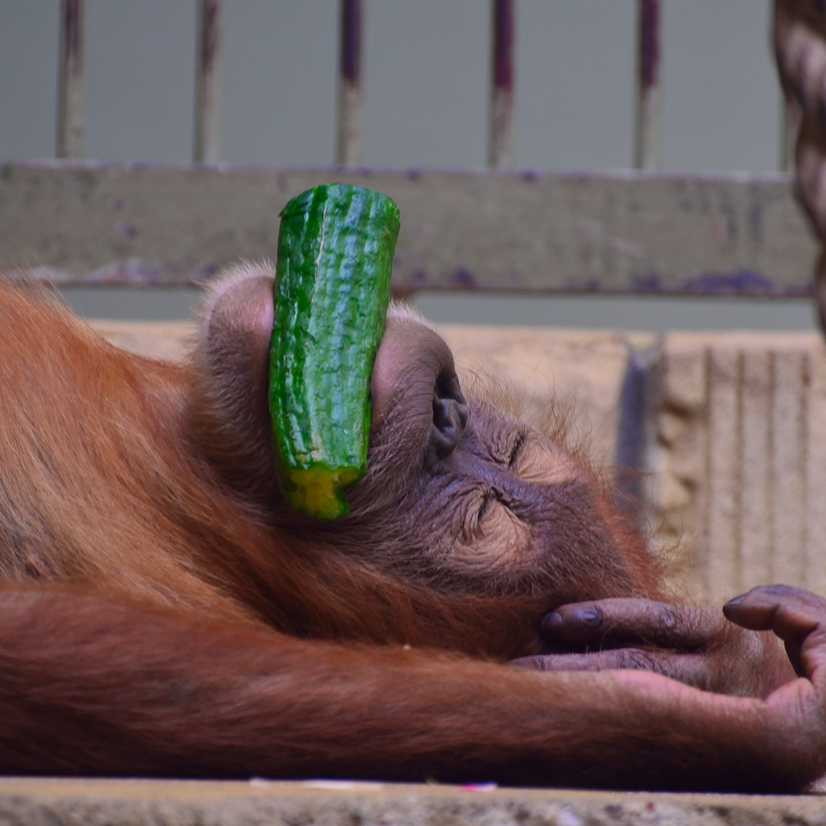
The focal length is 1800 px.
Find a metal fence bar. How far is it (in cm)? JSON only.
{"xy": [253, 201], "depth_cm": 109.7}
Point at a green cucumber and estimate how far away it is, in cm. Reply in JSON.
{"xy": [328, 338], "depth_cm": 74.6}
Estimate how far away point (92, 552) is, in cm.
74.0
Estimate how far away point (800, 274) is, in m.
1.111
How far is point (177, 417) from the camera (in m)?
0.784
